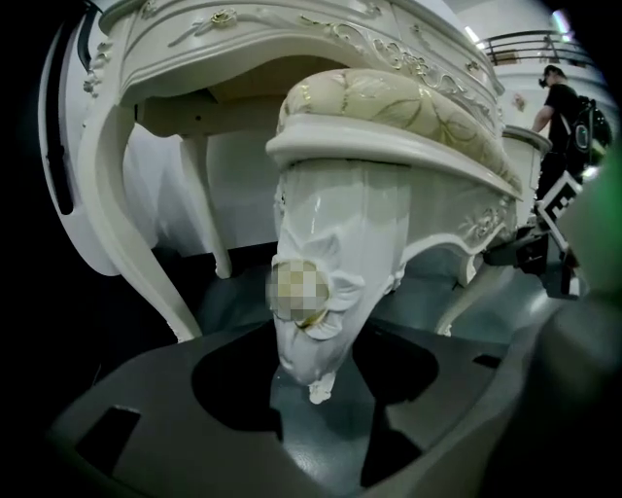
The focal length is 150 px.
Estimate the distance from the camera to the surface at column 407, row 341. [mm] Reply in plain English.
About 49 mm.
